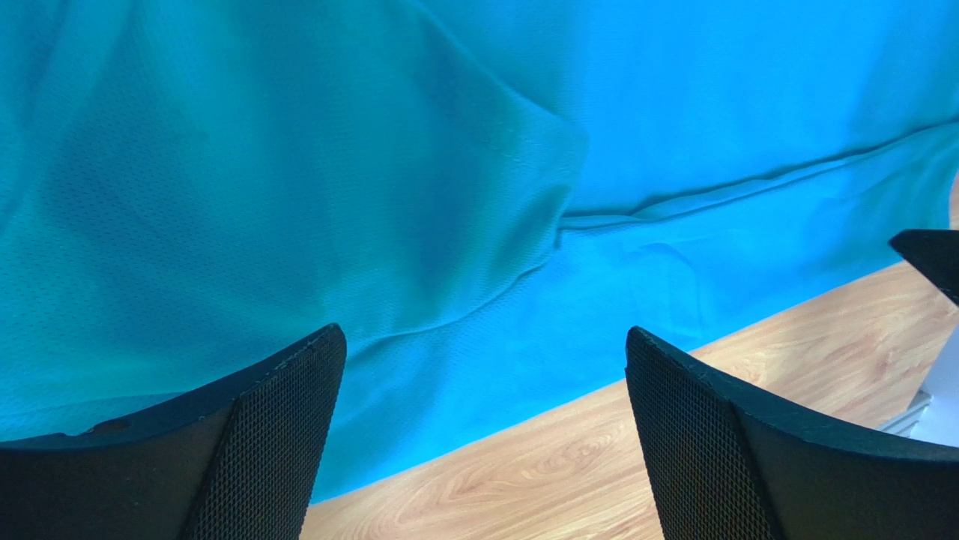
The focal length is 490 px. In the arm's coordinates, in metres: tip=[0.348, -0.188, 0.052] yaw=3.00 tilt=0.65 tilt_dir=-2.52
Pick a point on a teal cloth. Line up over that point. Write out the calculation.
Teal cloth: at (491, 181)
Where the gripper would land: (429, 281)
Error right in the picture ≈ 0.025 m
Error up in the picture ≈ 0.036 m
Picture right, in the arm's axes = (cos(yaw), sin(yaw)) = (cos(3.00), sin(3.00)) = (-0.990, 0.141)
Picture up, in the arm's axes = (-sin(yaw), cos(yaw)) = (-0.141, -0.990)
Move = error right · picture right + error up · picture up = 0.025 · (-0.990, 0.141) + 0.036 · (-0.141, -0.990) = (-0.030, -0.032) m
Goal = tip + move = (0.348, -0.188) + (-0.030, -0.032) = (0.318, -0.220) m
Length of the move = √((-0.030)² + (-0.032)²) = 0.044 m
Lined up to begin with (within 0.02 m)? 0.044 ≥ 0.02, so no
